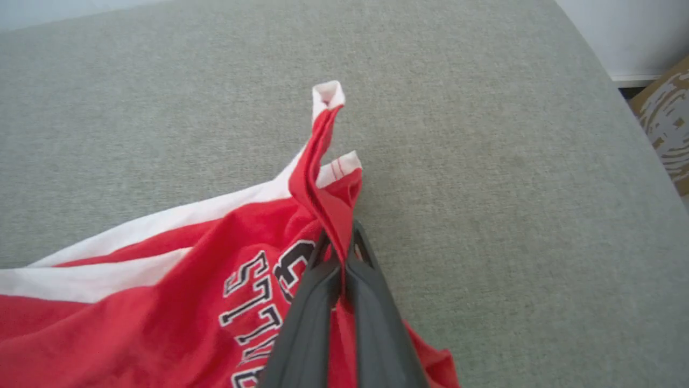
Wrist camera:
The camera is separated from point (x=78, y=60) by 22 centimetres.
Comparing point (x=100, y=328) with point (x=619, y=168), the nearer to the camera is point (x=100, y=328).
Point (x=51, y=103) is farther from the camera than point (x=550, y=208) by 4 centimetres.
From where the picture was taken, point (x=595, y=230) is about 15 centimetres away.
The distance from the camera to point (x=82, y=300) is 13 centimetres.
